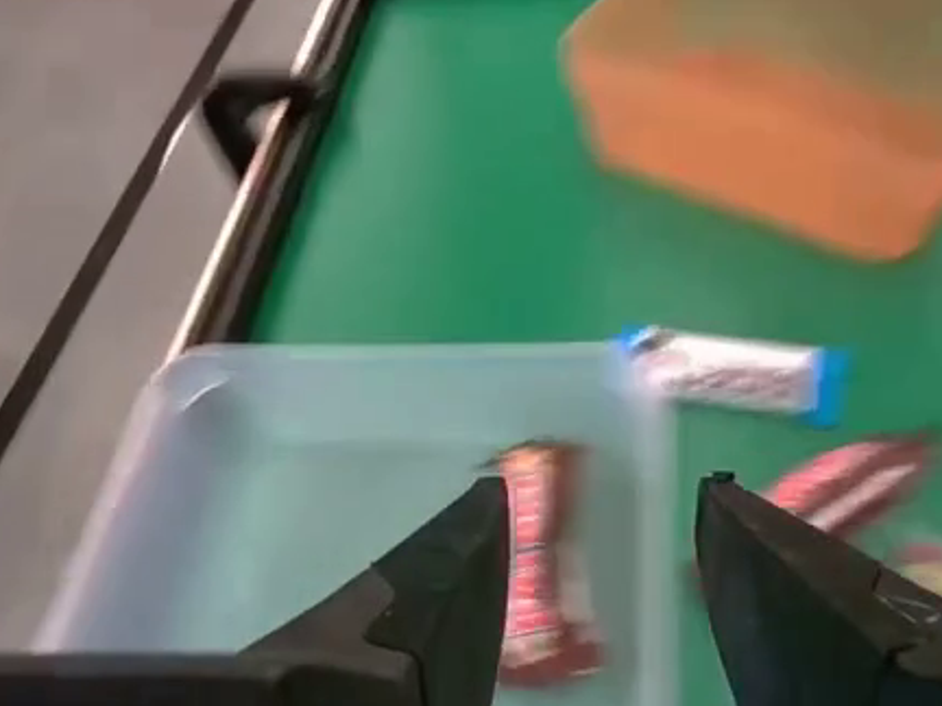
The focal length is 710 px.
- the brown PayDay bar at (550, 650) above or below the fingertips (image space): below
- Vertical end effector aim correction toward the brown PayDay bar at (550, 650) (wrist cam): down
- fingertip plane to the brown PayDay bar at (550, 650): 0.090 meters
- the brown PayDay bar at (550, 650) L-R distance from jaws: 0.007 meters left
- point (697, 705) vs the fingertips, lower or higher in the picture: lower
